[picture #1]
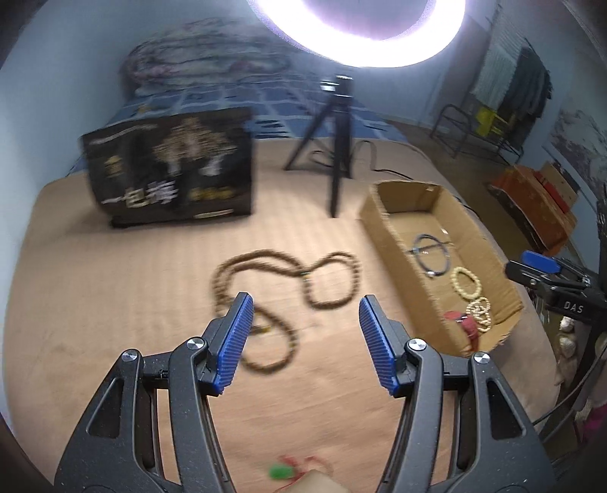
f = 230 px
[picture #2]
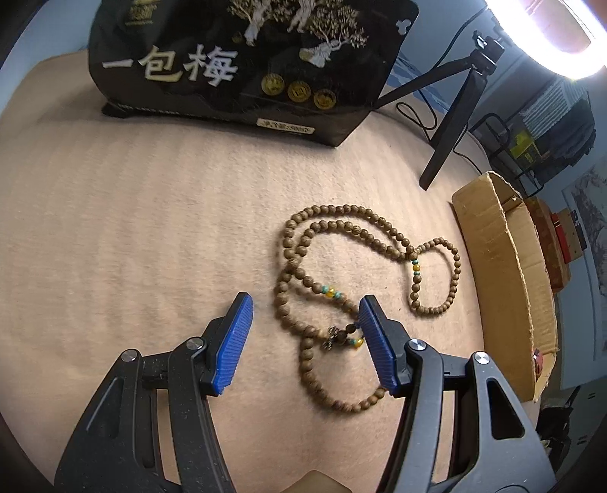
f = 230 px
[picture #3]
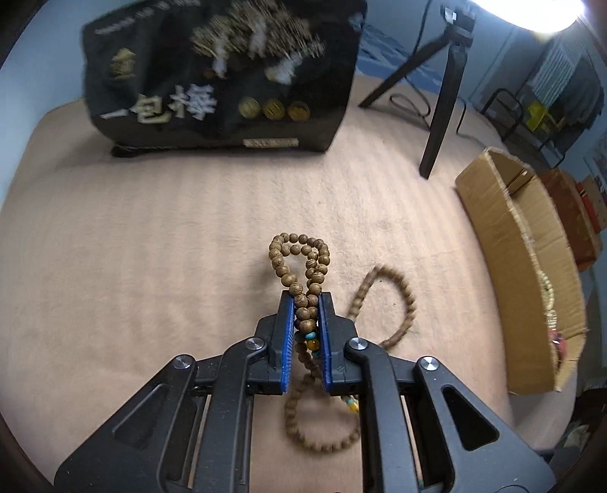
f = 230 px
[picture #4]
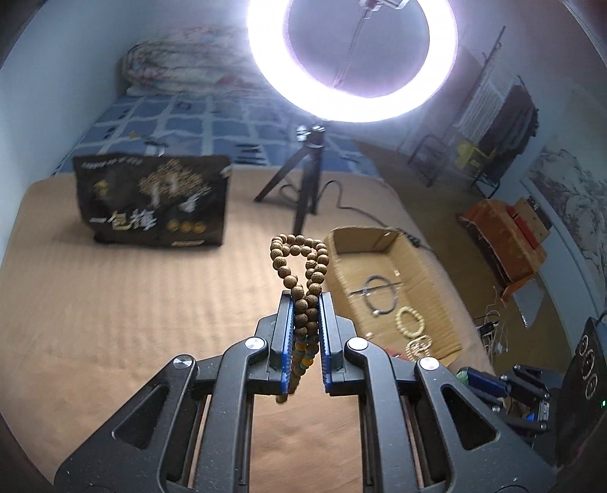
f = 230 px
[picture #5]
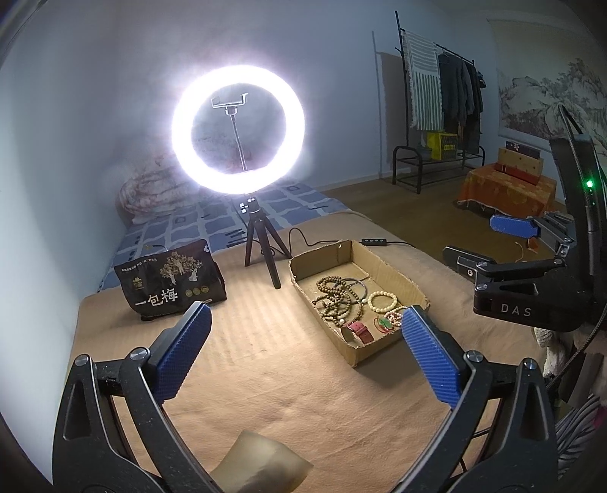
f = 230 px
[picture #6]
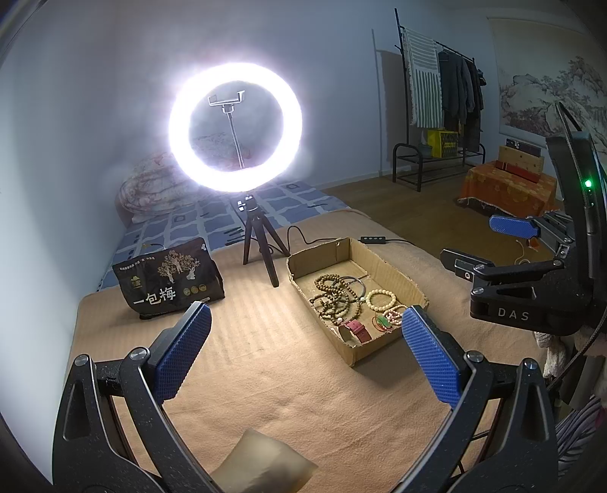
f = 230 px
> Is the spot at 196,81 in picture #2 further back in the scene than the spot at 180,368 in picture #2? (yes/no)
Yes
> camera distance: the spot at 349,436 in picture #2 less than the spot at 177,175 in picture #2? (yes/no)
Yes
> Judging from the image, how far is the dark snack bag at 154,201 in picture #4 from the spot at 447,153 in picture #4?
Roughly 1932 millimetres
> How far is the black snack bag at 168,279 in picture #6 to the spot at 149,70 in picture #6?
Roughly 1545 millimetres
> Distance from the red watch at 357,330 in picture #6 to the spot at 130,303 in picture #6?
Roughly 478 millimetres
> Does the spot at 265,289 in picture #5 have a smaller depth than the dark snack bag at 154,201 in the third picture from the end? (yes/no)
No
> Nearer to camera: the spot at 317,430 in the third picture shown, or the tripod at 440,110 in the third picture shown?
The spot at 317,430 in the third picture shown
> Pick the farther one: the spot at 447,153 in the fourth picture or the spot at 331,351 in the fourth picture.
The spot at 447,153 in the fourth picture
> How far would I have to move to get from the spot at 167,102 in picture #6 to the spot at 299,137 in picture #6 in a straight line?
Roughly 1377 millimetres
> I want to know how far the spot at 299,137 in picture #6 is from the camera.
Roughly 437 millimetres
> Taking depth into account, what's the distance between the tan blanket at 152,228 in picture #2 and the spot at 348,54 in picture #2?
Roughly 171 millimetres
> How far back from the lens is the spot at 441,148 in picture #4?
Roughly 1583 millimetres
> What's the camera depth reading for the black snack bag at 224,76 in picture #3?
Roughly 137 millimetres
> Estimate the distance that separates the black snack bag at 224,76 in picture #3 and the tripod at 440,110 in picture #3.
Roughly 212 millimetres
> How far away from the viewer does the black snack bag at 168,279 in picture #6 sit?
Roughly 437 millimetres
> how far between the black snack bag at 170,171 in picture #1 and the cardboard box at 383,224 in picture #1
Roughly 267 millimetres
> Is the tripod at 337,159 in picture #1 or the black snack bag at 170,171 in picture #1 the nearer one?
The black snack bag
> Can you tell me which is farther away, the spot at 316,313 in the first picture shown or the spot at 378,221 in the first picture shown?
The spot at 378,221 in the first picture shown
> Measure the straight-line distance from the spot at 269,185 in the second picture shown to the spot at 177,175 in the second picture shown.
Roughly 64 millimetres
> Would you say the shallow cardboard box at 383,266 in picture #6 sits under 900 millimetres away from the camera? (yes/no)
Yes
